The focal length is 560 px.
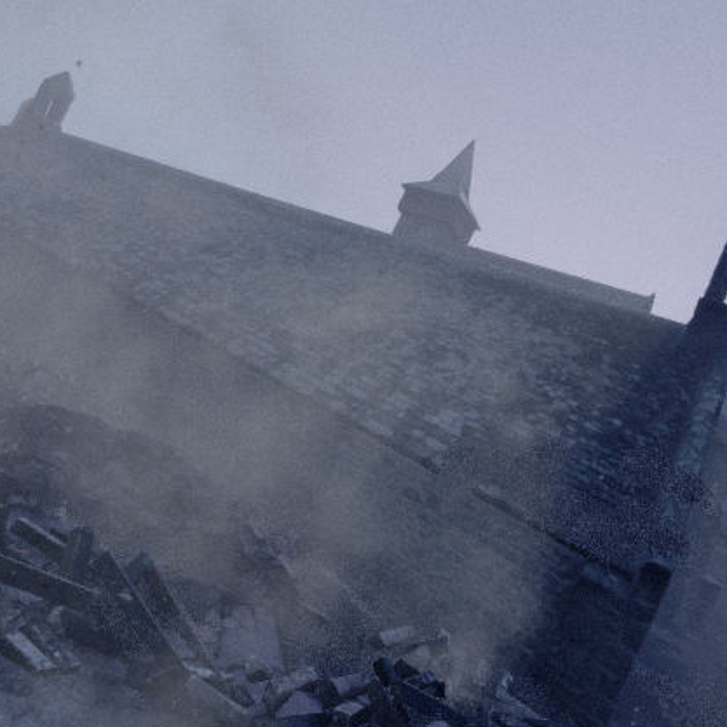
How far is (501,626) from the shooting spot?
1079 centimetres

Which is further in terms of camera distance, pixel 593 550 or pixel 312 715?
pixel 593 550

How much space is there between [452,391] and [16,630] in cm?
971

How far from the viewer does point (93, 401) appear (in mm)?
14286

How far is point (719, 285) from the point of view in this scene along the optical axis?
591 inches

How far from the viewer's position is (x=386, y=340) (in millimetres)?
15724

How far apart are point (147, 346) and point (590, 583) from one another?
13741 mm

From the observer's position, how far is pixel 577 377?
1410 centimetres

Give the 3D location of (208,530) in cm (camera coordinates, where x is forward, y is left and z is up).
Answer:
(955, 250, -270)

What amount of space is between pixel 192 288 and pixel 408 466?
10.2m

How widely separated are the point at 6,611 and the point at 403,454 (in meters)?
7.60

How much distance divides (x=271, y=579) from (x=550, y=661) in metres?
5.09

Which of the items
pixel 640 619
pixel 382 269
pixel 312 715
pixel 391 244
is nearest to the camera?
pixel 312 715

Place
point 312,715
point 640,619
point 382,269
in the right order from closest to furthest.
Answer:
1. point 312,715
2. point 640,619
3. point 382,269

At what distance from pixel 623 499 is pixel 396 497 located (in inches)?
182

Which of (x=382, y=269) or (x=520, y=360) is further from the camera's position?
(x=382, y=269)

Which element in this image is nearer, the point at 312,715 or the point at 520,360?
the point at 312,715

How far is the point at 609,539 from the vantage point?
9909 millimetres

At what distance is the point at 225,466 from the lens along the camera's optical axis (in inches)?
588

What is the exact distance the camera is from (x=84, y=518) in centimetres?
879

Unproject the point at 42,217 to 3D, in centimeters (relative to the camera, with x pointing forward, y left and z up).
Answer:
(2400, 1349, 629)

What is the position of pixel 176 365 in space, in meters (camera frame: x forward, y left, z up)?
(16.67, 5.38, 0.02)

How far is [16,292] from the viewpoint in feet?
71.7
